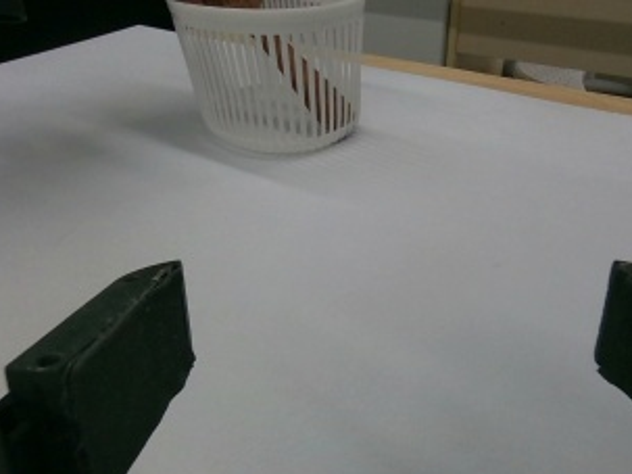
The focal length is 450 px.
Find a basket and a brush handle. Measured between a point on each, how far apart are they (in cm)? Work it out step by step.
Basket: pixel (270, 95), depth ~ 29.1 cm
Brush handle: pixel (290, 69), depth ~ 28.2 cm
Difference across the image ~ 1.9 cm
Depth difference = 29.1 - 28.2 = 0.9 cm
Distance = sqrt(difference across the image**2 + depth difference**2) = sqrt(1.9**2 + 0.9**2) = 2.1 cm
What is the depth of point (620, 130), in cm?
34.3
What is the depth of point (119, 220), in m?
0.269
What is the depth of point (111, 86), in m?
0.449
